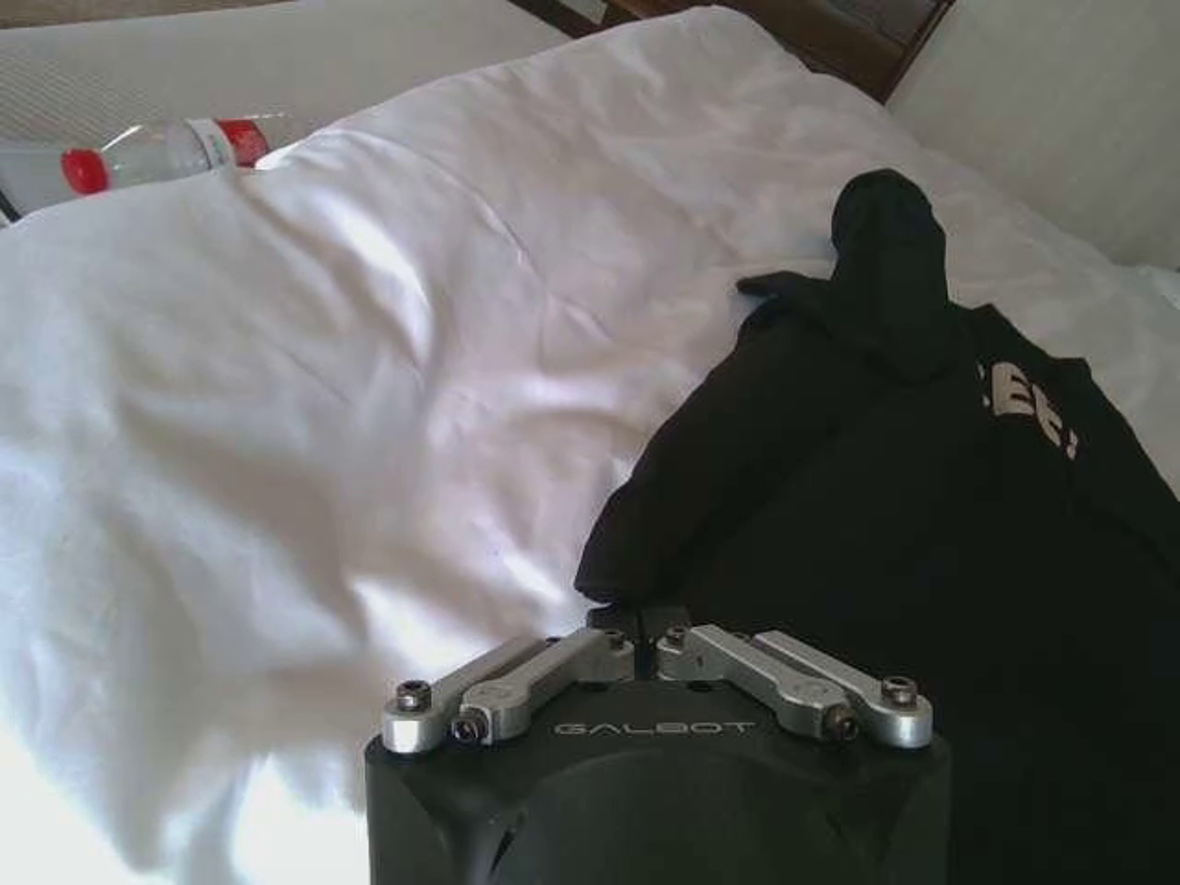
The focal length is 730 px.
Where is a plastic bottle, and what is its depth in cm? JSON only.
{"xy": [153, 152], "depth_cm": 56.8}
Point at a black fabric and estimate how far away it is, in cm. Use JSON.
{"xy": [915, 493], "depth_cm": 43.2}
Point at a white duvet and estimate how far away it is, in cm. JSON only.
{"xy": [329, 401], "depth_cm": 29.8}
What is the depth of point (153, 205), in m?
0.298
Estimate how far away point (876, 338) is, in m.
0.495
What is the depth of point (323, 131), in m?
0.412
